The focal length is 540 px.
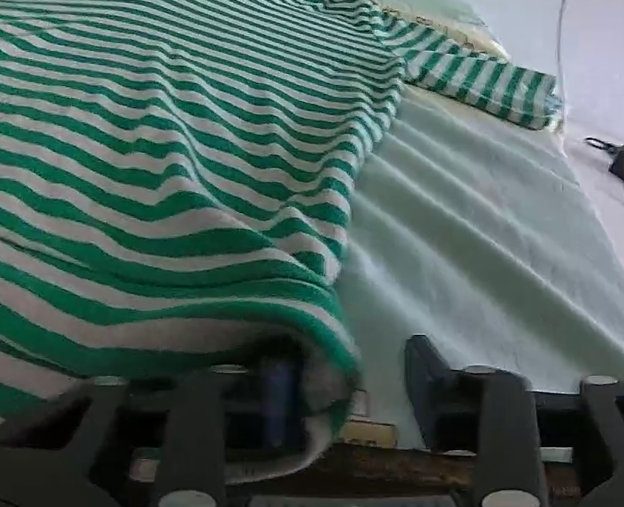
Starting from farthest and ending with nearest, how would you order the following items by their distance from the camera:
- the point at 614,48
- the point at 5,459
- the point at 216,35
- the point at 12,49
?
the point at 614,48, the point at 216,35, the point at 12,49, the point at 5,459

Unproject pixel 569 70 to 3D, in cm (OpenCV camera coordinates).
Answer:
(42.7, -30.2, 81.2)

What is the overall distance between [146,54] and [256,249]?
20.2cm

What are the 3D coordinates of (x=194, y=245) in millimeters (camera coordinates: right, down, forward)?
(-38, -2, 175)

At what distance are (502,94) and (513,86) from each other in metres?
0.022

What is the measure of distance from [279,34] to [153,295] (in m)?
0.293

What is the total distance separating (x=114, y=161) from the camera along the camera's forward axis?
21.2 centimetres

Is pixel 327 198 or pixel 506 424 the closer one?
pixel 506 424

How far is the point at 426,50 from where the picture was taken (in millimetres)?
448

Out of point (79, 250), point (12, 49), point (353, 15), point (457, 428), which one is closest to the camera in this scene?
point (457, 428)

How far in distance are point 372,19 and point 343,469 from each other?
42.6cm

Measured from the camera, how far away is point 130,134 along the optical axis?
22.9 cm

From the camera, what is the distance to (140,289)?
0.537ft

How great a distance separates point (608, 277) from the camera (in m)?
0.268

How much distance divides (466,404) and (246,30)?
35.9 centimetres

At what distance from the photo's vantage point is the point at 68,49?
293 millimetres

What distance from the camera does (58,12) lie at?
1.119 feet

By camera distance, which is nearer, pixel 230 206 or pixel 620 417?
pixel 620 417

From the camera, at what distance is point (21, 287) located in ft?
0.502

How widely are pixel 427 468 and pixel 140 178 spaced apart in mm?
146

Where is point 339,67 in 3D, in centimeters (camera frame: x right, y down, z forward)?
(1.8, -12.8, 36.5)

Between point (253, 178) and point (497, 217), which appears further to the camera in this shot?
point (497, 217)

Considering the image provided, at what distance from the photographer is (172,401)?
0.281ft
